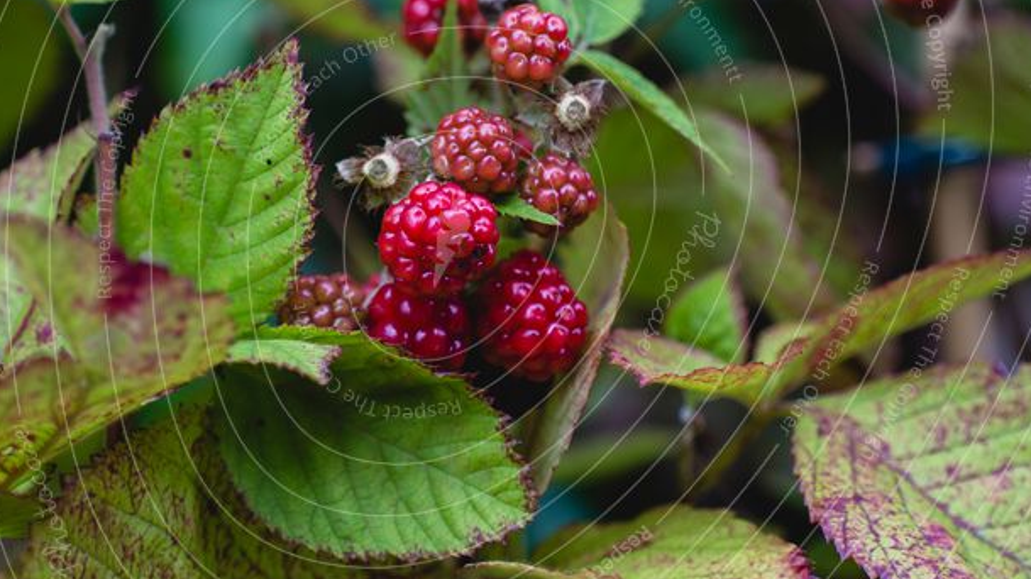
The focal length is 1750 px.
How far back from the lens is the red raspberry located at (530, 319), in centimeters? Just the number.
21.1
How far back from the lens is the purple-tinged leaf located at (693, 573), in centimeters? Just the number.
21.3
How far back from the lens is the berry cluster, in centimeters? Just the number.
20.2
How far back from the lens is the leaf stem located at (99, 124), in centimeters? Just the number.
21.6
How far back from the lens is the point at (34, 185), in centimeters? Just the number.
23.6
